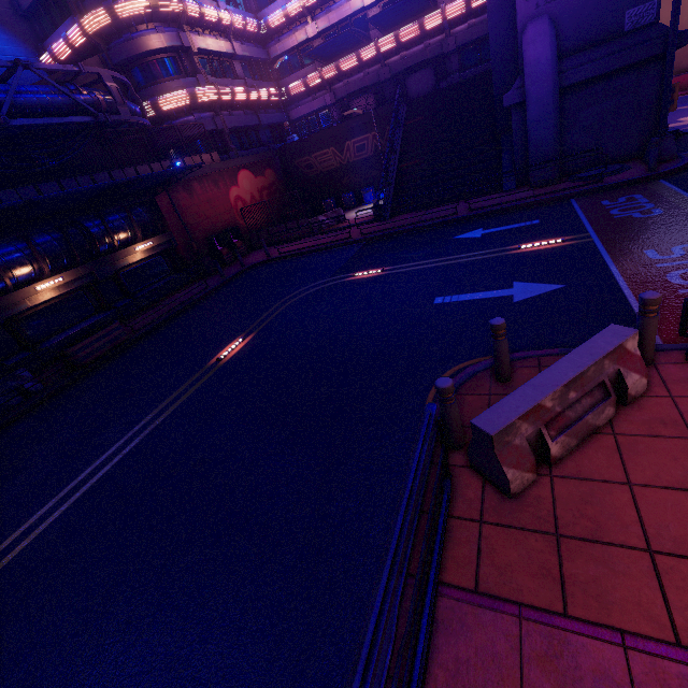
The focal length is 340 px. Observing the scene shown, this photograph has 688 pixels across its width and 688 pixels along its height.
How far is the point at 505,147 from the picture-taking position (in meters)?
17.9

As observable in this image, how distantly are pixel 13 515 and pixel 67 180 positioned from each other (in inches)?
613

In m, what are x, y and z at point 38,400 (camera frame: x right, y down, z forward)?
(-10.14, 1.87, 11.41)

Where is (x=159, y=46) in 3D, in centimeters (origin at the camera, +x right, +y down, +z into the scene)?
(-1136, -1832, 2120)

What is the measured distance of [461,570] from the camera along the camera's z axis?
337 centimetres

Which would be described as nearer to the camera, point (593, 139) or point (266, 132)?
point (593, 139)

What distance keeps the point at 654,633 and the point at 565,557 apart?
0.69m

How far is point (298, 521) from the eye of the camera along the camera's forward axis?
15.1 feet

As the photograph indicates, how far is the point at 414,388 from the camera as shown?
6277 millimetres

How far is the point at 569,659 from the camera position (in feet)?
8.63

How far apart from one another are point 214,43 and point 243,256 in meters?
15.3

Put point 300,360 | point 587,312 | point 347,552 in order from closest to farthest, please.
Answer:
point 347,552 → point 587,312 → point 300,360

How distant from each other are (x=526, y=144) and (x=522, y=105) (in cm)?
157

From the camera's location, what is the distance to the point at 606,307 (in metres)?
6.61

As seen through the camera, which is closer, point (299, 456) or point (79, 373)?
point (299, 456)

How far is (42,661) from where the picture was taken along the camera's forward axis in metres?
4.04

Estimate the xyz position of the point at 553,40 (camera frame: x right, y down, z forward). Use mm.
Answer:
(8324, -12090, 13695)

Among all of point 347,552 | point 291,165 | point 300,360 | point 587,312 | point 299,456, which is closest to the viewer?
point 347,552

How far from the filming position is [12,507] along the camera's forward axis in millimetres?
6871

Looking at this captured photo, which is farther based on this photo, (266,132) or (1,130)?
(266,132)

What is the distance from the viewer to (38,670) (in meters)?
3.97

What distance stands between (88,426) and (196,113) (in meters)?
23.2

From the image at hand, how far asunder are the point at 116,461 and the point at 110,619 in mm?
3598
